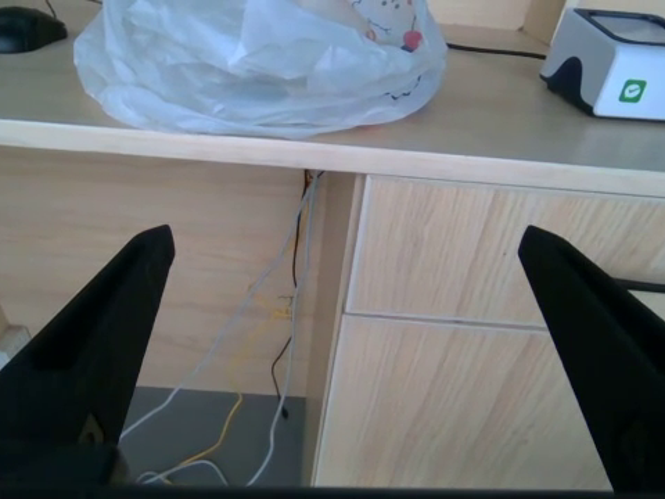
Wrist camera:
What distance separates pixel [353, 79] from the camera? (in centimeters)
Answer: 28.0
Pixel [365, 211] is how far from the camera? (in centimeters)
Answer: 32.5
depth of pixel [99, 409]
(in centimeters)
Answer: 8.2
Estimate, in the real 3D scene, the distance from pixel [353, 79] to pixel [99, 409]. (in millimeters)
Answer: 246
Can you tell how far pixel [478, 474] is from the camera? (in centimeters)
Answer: 53.4
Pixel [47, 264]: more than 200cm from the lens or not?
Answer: nope
